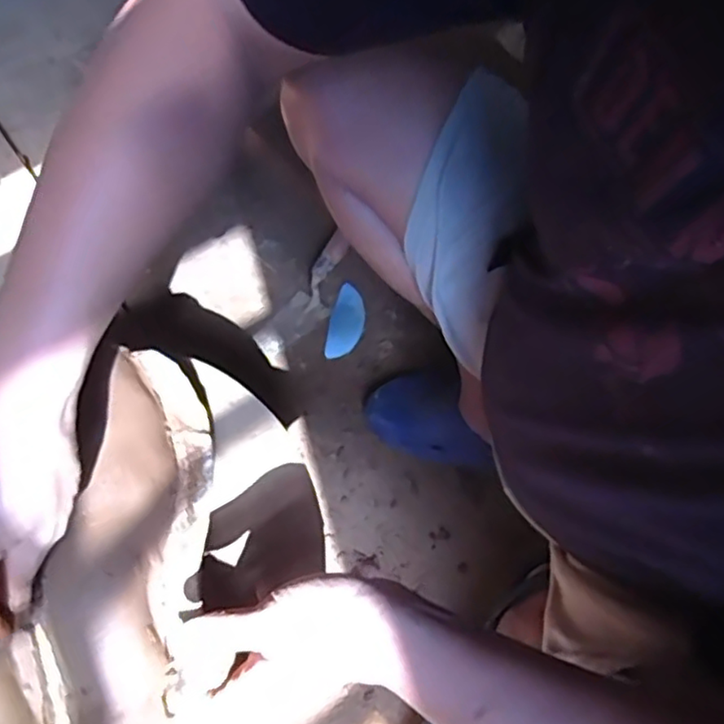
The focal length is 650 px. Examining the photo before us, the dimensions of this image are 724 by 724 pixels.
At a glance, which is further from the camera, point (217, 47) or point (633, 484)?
point (217, 47)

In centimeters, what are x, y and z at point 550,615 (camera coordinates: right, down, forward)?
(14.0, 18.9, 48.9)

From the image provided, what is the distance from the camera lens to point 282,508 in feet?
1.710

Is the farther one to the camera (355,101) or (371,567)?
(371,567)

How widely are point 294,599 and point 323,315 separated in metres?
0.611

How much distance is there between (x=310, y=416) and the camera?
881 mm

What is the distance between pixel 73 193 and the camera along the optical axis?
0.337 meters

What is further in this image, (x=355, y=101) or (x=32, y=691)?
(x=355, y=101)

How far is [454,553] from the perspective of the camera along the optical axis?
0.776 meters

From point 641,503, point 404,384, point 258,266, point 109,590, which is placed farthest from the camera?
point 258,266

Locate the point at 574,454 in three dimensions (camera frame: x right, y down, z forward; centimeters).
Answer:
(11.4, 5.0, 35.3)

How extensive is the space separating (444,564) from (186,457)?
0.398 meters

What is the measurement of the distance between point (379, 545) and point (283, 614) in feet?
1.434

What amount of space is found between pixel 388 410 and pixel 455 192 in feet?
1.159

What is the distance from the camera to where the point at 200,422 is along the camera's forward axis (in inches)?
20.11

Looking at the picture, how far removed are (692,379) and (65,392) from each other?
299 millimetres

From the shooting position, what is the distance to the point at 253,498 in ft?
1.715

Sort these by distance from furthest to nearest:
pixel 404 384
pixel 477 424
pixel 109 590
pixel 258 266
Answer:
pixel 258 266, pixel 404 384, pixel 477 424, pixel 109 590

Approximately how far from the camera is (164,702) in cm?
40.4

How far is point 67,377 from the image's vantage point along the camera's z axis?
0.342m

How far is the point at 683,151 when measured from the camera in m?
0.224

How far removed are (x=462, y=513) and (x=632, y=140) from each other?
621 millimetres

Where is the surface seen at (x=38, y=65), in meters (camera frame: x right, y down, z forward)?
(-0.667, -0.611, 1.303)
